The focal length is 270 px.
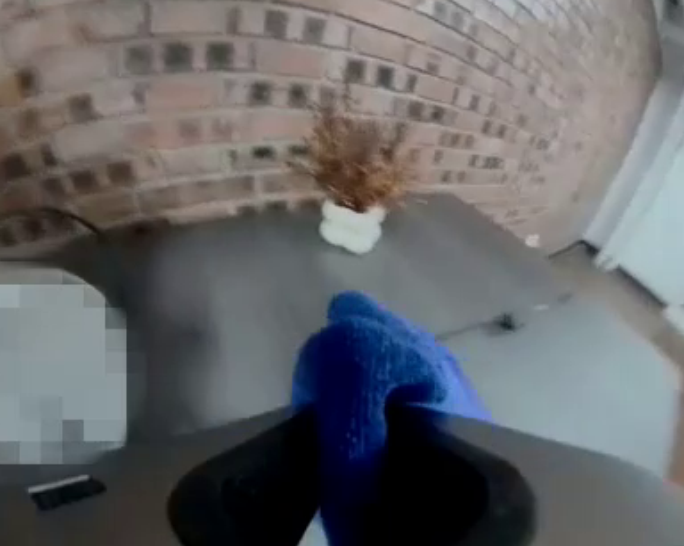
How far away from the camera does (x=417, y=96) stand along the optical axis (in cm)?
57.4

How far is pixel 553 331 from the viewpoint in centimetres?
40.0

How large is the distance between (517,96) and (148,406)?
119.7 cm

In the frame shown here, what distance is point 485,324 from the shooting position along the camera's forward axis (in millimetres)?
399

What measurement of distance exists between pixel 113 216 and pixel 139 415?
0.396m

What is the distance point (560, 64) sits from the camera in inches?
27.31

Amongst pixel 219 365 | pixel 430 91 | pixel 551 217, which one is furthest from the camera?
pixel 551 217

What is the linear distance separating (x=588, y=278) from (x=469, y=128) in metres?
2.431

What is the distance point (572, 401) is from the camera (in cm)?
29.4

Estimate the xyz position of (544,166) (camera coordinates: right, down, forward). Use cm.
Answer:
(99.3, -52.8, 107.6)

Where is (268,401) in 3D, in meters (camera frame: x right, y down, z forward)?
(-0.082, 0.141, 0.274)

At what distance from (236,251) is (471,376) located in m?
0.422

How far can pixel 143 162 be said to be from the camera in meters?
0.402

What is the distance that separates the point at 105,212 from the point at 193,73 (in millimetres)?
302

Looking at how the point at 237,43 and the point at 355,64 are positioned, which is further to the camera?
the point at 355,64

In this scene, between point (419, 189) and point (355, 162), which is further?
point (419, 189)

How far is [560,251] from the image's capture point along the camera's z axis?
2250 mm

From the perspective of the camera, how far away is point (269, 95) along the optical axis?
43.7 cm

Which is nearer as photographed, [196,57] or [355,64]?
[196,57]

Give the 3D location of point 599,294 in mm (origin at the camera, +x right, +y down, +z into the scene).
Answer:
(2328, 199, 1852)

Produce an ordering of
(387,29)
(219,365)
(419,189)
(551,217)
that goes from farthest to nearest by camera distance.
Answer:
(551,217)
(419,189)
(387,29)
(219,365)

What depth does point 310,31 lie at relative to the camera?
387mm

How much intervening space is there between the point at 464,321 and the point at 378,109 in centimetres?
49.1
